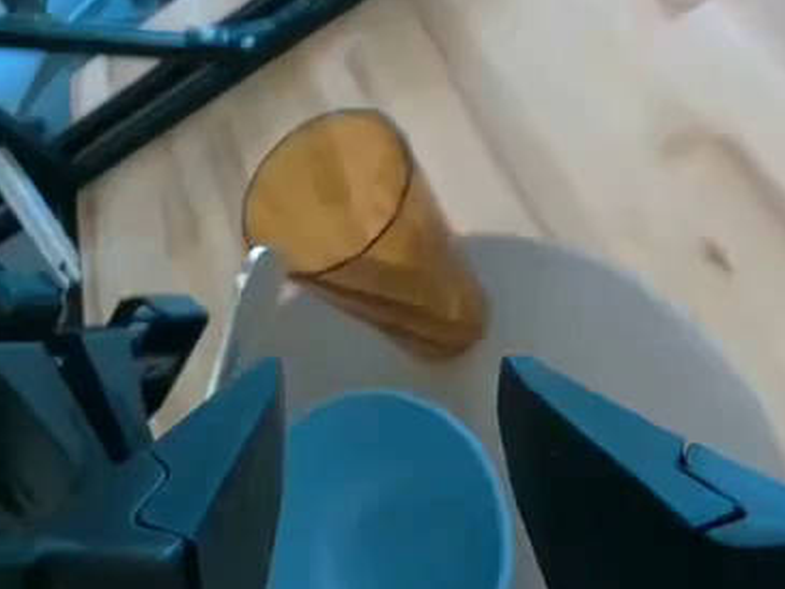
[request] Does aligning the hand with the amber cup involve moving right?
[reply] no
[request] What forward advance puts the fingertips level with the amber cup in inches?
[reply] 10.5 in
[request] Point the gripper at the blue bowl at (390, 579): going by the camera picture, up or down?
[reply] down
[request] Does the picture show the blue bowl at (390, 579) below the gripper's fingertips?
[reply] yes
